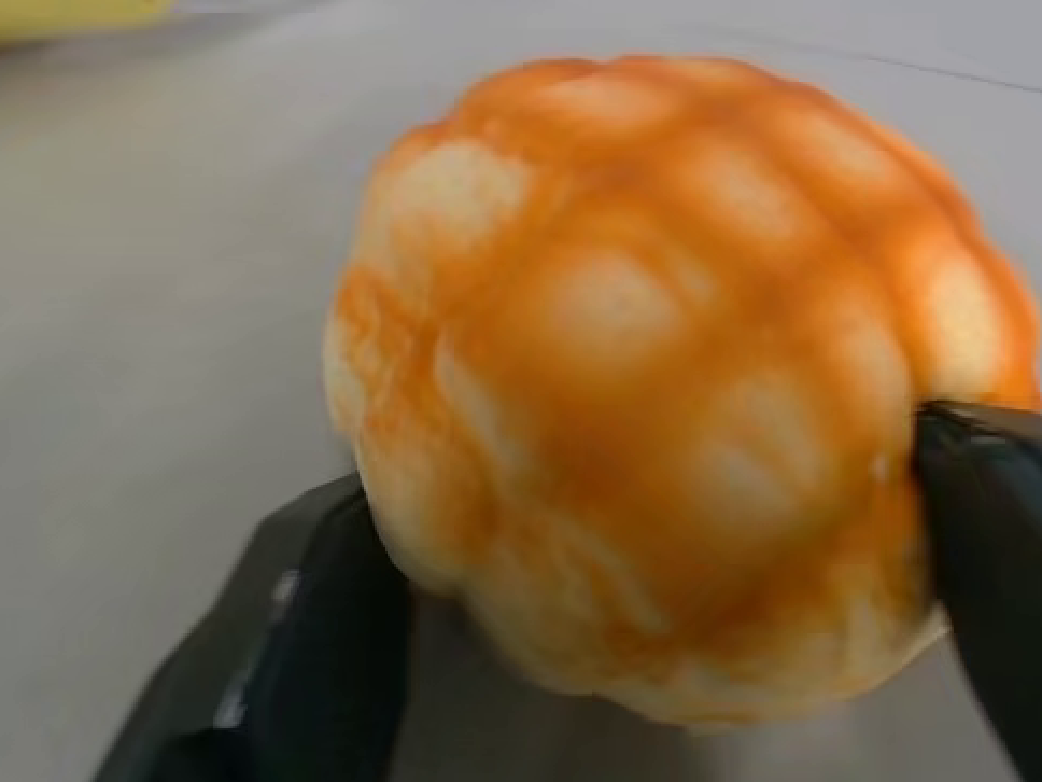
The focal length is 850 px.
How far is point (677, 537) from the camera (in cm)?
7.3
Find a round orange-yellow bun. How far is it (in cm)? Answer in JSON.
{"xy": [657, 300], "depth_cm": 7.3}
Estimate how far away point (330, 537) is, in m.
0.080
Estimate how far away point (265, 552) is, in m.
0.077
